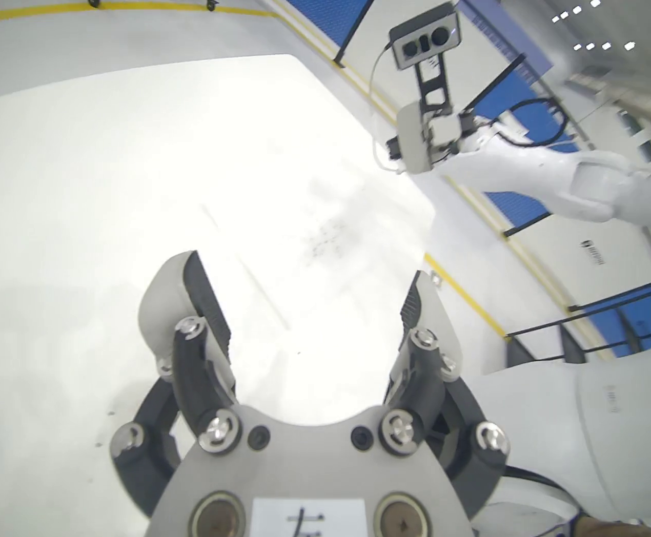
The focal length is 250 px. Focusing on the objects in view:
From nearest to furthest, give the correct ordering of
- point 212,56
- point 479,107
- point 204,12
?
point 212,56 < point 204,12 < point 479,107

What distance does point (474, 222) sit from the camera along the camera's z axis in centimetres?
289.5

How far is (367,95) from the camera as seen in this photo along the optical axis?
9.334ft

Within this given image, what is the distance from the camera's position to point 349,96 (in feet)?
8.401

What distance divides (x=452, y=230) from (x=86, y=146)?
2.699 metres

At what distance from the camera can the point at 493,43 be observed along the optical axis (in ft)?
7.092

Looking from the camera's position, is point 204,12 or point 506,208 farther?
point 506,208

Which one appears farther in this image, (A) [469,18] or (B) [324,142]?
(A) [469,18]

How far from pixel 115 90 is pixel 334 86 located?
271.6 centimetres

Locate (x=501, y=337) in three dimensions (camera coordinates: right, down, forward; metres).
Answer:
(1.560, 0.611, 2.167)

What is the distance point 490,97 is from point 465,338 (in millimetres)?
2457

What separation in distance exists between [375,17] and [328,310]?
3311 millimetres

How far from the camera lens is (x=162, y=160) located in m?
0.303

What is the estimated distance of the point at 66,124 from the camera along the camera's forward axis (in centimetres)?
25.0

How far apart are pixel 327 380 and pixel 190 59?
2087 millimetres

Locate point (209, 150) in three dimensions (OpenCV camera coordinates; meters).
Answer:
(-0.171, -0.175, 0.352)

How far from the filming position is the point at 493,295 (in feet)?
7.808

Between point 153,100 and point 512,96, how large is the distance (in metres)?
3.303

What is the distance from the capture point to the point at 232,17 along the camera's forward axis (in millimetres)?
1985

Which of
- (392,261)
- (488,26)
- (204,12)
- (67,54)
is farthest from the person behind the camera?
(488,26)

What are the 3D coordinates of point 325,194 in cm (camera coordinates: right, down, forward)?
(0.0, -13.9, 46.1)

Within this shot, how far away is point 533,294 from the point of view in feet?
9.982

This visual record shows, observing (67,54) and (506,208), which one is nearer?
(67,54)
